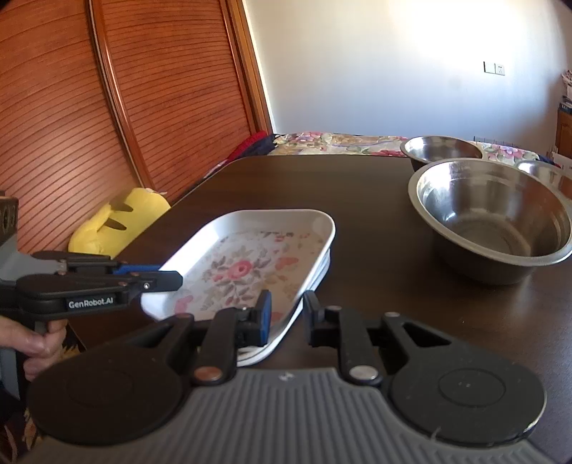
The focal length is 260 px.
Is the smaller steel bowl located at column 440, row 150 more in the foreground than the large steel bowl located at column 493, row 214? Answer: No
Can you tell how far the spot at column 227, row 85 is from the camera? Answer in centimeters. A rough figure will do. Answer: 110
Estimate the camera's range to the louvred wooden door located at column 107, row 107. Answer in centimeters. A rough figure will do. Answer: 66
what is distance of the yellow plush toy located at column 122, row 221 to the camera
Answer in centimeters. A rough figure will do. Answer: 66
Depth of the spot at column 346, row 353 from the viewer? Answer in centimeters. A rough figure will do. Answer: 6
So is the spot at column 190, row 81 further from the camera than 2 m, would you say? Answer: No
